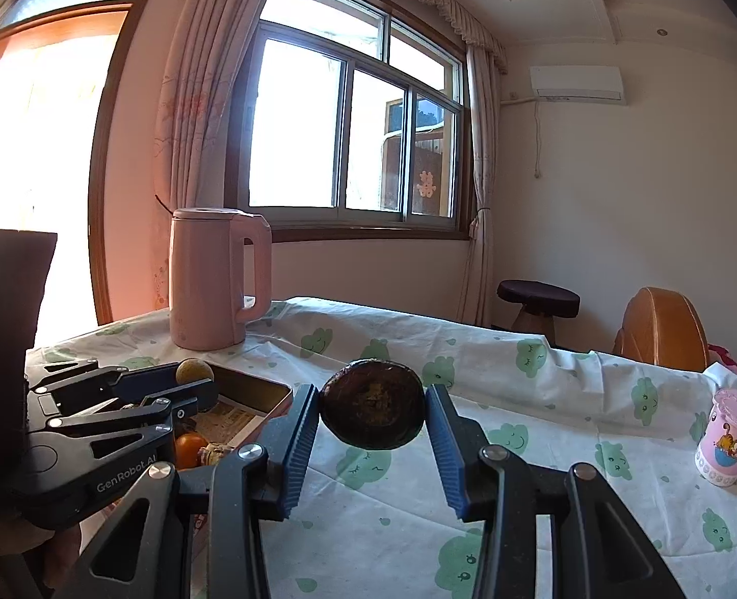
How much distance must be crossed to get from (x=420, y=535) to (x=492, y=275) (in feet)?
7.878

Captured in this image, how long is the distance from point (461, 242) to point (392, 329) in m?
1.986

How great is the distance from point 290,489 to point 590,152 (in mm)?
2662

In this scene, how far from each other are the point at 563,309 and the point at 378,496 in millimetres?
1925

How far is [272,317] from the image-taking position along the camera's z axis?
513 mm

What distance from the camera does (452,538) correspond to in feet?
0.549

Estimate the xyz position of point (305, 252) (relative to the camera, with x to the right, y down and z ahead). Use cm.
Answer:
(-28.4, -21.5, 138.3)

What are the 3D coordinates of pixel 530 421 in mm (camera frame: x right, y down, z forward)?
(186, 138, 303)

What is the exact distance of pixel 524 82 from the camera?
1.935 metres

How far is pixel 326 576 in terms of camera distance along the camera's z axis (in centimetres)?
13.6

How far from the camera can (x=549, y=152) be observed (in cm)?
197.9

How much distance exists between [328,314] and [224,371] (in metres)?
0.204

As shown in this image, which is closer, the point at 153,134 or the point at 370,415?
the point at 370,415

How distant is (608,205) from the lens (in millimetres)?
1727

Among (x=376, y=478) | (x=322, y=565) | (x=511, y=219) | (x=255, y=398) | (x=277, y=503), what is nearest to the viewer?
(x=277, y=503)

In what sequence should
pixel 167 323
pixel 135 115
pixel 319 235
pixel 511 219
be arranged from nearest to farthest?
pixel 167 323, pixel 135 115, pixel 319 235, pixel 511 219

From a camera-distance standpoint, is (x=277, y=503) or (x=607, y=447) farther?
(x=607, y=447)

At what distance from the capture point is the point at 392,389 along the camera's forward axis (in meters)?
0.113

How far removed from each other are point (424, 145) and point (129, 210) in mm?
1828

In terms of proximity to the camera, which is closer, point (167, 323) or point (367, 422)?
point (367, 422)

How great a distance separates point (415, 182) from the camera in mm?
1952

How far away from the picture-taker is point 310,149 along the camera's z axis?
1385mm

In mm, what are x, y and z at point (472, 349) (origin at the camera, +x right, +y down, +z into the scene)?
(135, 65, 386)
